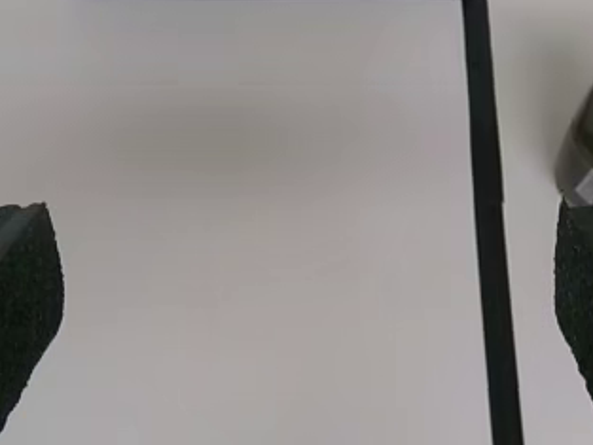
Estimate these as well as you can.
* **depth reading for the spot at pixel (323, 427):** 418 mm
* **depth reading for the spot at pixel (427, 29):** 513 mm
* **depth reading for the spot at pixel (467, 436):** 413 mm
* **depth reading for the spot at pixel (398, 226):** 460 mm
* **depth reading for the spot at pixel (86, 93):** 502 mm
* **depth reading for the spot at pixel (16, 48):** 517 mm
